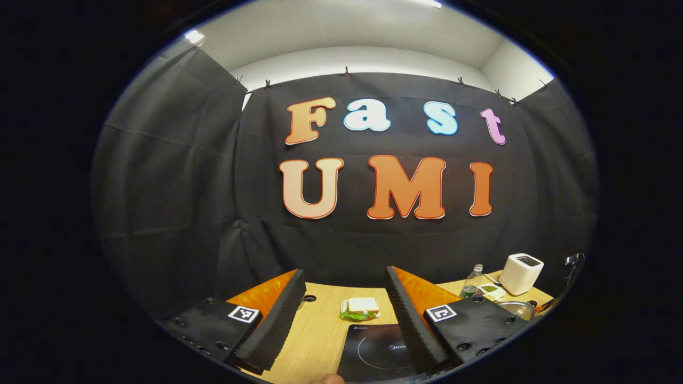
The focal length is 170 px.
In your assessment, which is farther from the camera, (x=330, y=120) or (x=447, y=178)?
(x=330, y=120)

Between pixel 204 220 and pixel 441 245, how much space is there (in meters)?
1.053

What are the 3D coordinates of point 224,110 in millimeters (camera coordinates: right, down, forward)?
(-671, -534, 701)

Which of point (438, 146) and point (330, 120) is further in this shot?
point (330, 120)

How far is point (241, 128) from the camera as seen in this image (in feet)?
2.800

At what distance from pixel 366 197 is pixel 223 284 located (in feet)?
2.650

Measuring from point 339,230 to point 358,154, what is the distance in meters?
0.398

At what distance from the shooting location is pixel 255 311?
0.217 feet

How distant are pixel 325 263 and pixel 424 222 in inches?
20.29

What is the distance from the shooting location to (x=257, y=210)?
83.6cm

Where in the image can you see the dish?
(492,291)

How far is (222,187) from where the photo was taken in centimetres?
69.4

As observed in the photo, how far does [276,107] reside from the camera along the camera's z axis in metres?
0.881

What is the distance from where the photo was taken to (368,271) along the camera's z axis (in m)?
0.726

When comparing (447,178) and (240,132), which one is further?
(240,132)

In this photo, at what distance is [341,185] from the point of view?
760mm

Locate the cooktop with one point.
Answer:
(373, 349)

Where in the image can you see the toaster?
(520, 273)

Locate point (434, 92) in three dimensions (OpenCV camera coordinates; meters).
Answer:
(0.513, -0.630, 0.681)

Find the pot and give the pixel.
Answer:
(516, 307)

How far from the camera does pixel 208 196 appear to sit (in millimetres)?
594

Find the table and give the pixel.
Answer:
(320,330)

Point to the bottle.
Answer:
(471, 282)
